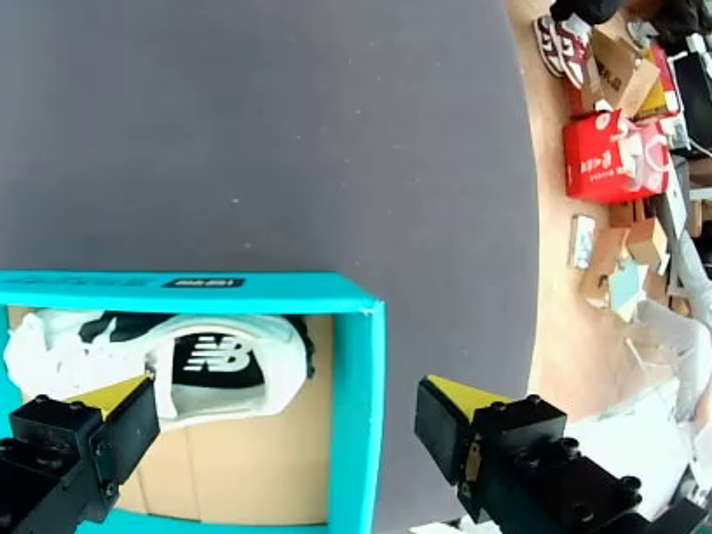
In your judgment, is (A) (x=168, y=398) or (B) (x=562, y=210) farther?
(B) (x=562, y=210)

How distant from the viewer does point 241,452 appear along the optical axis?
0.330 metres

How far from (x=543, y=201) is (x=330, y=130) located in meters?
1.187

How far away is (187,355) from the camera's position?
0.270 m

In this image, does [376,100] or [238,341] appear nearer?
[238,341]

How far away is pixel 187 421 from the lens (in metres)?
0.229

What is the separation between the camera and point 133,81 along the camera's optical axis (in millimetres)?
282

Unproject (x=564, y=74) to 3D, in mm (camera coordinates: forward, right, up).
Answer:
(1200, 905, 754)

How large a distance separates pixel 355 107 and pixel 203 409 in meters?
0.297

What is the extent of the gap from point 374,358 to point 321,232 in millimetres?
159

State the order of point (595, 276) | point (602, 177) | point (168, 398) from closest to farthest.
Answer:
point (168, 398) < point (602, 177) < point (595, 276)

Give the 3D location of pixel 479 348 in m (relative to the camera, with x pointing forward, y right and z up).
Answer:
(0.381, 0.136, -0.088)

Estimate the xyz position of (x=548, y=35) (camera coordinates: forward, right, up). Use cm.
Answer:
(113.4, 83.5, 89.3)

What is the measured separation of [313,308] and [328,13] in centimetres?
31.0

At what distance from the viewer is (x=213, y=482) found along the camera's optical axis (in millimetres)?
325

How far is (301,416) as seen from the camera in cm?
34.1

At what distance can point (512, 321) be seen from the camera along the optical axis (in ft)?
1.274

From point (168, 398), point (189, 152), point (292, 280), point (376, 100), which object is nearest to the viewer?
point (168, 398)

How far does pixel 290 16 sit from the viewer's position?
1.018 feet

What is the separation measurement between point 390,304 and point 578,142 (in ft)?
4.130

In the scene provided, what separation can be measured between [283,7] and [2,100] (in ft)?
1.141

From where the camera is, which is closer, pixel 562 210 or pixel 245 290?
pixel 245 290

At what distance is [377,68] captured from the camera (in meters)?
0.334
